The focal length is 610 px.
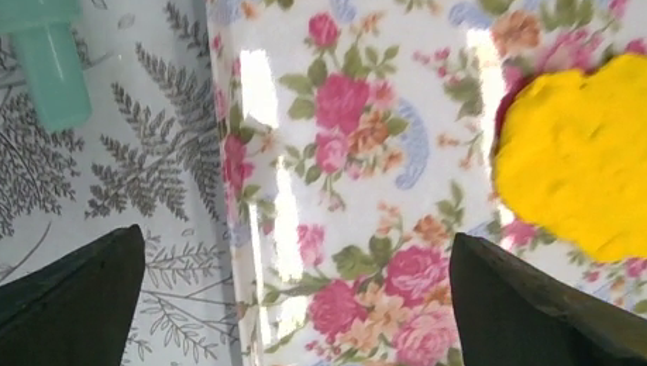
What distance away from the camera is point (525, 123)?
27.3cm

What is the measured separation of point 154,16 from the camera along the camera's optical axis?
9.11 inches

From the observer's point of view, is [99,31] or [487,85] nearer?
[99,31]

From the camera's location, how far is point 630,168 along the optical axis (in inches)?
11.55

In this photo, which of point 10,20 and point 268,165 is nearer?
point 10,20

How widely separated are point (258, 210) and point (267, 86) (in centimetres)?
5.2

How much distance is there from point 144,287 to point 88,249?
0.14 metres

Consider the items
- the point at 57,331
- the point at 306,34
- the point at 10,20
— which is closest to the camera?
the point at 57,331

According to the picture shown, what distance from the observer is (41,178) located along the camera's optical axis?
0.23 metres

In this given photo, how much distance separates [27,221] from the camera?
9.17 inches

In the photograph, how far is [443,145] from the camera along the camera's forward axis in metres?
0.27

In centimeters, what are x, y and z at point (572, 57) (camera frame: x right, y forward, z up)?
(11.5, 28.2, 5.8)

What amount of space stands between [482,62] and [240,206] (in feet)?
0.41

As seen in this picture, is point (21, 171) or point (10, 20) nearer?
point (10, 20)

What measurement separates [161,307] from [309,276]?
0.07 m

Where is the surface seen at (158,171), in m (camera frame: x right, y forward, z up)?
(-0.067, 0.243, 0.005)

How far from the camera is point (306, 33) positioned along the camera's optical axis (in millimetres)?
247

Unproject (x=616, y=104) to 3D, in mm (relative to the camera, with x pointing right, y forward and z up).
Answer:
(136, 285, 36)

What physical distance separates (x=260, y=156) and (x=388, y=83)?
0.207 ft

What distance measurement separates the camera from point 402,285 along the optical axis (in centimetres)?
28.1

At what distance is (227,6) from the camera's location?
235 millimetres

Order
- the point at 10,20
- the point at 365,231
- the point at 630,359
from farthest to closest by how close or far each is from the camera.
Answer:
1. the point at 365,231
2. the point at 10,20
3. the point at 630,359

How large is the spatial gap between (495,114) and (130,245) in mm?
187
